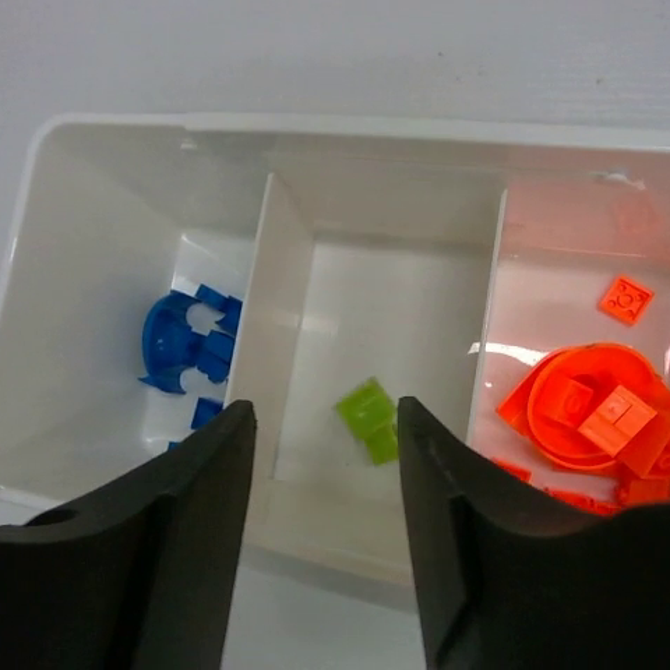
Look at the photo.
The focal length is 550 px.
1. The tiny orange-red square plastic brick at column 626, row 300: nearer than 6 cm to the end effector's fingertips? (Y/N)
N
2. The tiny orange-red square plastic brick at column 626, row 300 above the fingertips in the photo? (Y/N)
Y
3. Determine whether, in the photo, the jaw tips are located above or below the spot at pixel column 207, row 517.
above
